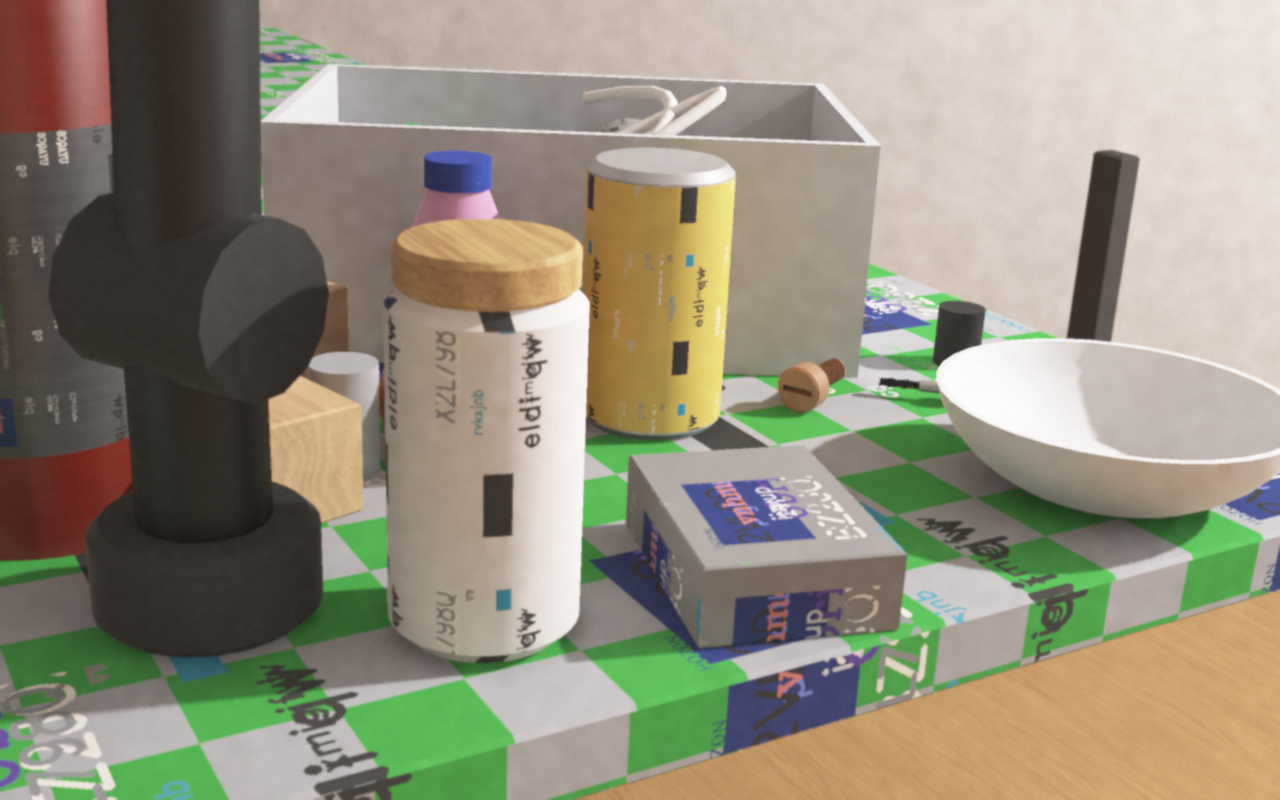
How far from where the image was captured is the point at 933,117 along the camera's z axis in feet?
9.47

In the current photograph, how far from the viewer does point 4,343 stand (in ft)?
1.72

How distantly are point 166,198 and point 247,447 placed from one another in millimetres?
85

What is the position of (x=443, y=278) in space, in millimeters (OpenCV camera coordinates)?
(-58, -36, 452)

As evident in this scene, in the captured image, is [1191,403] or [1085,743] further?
[1085,743]

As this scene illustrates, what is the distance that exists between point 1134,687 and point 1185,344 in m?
1.03

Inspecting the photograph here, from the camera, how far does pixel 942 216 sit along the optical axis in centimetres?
294.3

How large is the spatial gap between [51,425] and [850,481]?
321mm

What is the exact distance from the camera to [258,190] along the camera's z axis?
0.47 meters

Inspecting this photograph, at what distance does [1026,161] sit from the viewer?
2875mm

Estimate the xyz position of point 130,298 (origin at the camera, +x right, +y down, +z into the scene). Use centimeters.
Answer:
(-15.4, -3.1, 46.0)

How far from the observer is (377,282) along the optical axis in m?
0.76

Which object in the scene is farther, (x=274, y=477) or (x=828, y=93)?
(x=828, y=93)

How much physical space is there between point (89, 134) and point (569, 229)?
0.922 ft

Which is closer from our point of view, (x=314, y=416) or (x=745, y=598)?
(x=745, y=598)

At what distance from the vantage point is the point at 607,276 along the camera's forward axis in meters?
0.67

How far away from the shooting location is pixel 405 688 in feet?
1.58
